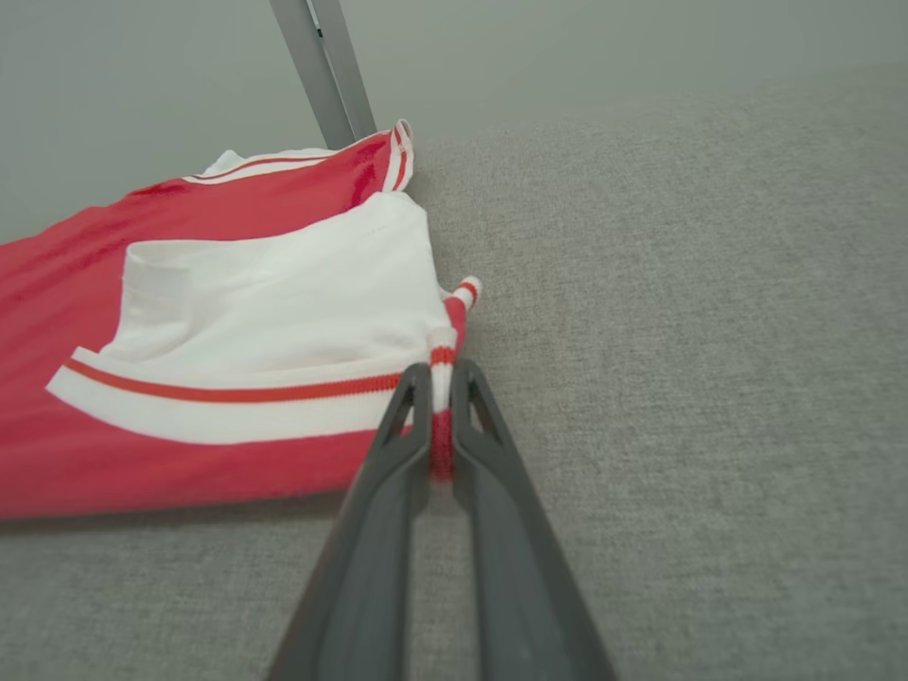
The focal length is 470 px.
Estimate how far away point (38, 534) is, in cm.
14.2
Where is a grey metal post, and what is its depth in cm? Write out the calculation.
Position in the image: (325, 65)
Opposite edges: (299, 76), (355, 54)
Size in pixels = √((355 − 299)² + (76 − 54)²) = 60 px
Actual size ≈ 7.5 cm
Depth = focal length × actual size ÷ size in pixels = 470 × 7.5 ÷ 60 = 58.8 cm
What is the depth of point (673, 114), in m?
0.25
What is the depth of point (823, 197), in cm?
17.5
